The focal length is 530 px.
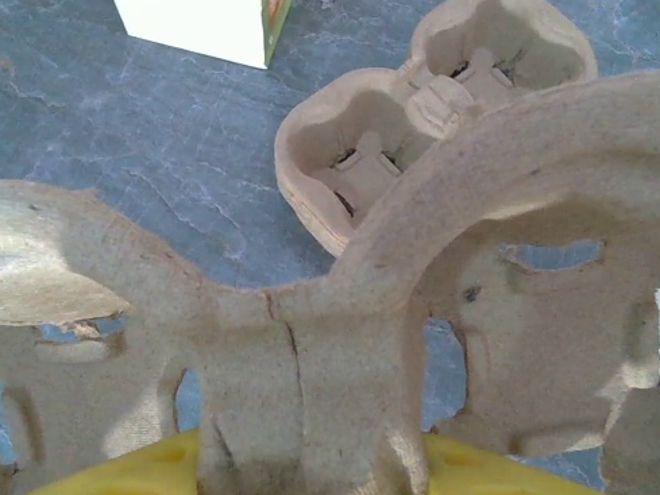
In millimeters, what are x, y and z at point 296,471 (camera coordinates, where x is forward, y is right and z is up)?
(68, -4, -29)

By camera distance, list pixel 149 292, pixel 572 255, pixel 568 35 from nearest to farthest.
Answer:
pixel 149 292
pixel 568 35
pixel 572 255

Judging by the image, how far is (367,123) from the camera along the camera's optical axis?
13.44 inches

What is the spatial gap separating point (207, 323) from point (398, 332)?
25 millimetres

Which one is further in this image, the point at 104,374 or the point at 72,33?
the point at 72,33

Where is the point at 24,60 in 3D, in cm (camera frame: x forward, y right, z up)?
(38.4, -22.5, 13.9)

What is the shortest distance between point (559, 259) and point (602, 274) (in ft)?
0.978

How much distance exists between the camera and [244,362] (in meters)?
0.069

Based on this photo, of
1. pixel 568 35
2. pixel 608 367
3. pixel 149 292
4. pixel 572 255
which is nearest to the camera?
pixel 149 292

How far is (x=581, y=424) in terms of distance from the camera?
0.097 metres

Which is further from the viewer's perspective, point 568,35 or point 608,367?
point 568,35

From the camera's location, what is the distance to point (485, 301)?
9.2 centimetres

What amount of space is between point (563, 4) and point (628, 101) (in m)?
0.443

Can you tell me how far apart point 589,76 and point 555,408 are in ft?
0.967

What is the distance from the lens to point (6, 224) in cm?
6.4

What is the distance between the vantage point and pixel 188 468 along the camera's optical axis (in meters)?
0.074

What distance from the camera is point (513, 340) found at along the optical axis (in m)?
0.093

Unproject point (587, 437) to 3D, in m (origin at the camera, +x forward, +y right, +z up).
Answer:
(0.098, 0.048, -0.035)

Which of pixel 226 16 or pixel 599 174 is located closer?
pixel 599 174

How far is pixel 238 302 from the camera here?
0.068 metres

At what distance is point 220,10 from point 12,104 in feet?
0.548

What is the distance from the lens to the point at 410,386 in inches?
2.78

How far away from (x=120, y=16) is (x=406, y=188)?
41.3 centimetres
